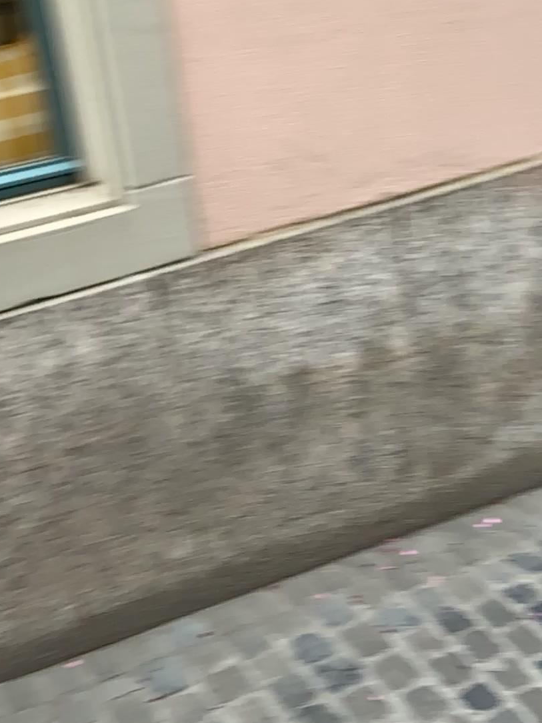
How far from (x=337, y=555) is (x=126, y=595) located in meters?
0.54

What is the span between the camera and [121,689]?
2.28 metres

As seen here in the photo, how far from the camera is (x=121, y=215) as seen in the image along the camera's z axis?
6.98ft

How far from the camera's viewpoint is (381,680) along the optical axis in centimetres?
228

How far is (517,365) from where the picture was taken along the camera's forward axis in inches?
107

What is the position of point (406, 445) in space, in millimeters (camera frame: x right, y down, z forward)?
(335, 206, 2642)

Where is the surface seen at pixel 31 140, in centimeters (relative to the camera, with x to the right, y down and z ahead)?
(-49, -46, 220)

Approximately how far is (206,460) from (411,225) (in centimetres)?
71

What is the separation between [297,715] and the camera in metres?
2.20

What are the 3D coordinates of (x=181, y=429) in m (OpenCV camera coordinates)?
(-0.19, 0.15, 2.33)

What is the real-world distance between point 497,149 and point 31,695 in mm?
1583

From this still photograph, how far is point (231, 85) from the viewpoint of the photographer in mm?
2132

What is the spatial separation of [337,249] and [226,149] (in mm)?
357

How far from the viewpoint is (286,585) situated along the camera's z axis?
258 cm

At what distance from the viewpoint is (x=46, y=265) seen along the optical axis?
6.83 feet

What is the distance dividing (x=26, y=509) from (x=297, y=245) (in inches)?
30.9

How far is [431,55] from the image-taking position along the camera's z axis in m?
2.32
